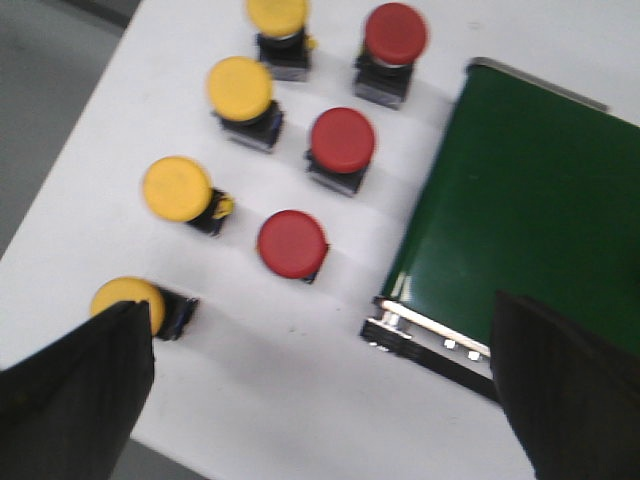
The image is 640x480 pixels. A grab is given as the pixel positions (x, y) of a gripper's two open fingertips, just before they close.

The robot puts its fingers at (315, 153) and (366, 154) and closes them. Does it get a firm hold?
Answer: No

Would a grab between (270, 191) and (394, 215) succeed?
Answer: No

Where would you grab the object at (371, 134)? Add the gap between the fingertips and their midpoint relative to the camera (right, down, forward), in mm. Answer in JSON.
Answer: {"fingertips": [[293, 147], [389, 161]], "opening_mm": 60, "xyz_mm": [12, -39, 302]}

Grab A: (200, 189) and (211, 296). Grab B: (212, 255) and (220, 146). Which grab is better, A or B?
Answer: B

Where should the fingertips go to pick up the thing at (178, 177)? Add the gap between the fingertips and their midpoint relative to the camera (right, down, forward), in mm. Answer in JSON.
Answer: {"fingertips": [[158, 237], [221, 161]], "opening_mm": 59, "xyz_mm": [-79, -11, 298]}

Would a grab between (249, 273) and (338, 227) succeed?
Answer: Yes

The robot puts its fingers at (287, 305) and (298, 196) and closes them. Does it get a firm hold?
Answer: Yes

